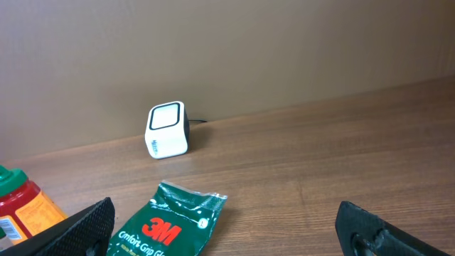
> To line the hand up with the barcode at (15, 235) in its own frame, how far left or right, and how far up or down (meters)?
left 0.221; down 0.132
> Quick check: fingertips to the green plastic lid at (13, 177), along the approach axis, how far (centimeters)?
12.2
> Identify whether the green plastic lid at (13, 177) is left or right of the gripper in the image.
left
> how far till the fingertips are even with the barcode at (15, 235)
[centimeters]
9.8
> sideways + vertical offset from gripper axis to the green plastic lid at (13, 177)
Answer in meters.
left 0.223; down 0.076
